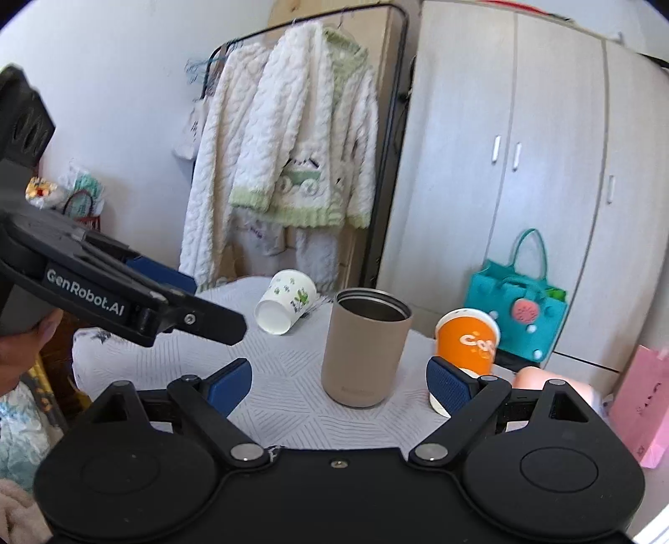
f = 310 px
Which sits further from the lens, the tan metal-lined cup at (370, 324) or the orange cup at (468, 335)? Looks like the orange cup.
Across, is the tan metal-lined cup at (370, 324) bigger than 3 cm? Yes
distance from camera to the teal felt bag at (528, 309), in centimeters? Estimated at 71.3 cm.
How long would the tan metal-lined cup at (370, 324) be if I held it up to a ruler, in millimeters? 118 mm or so.
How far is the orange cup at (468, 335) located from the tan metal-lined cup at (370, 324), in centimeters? They're about 14.9 cm apart.
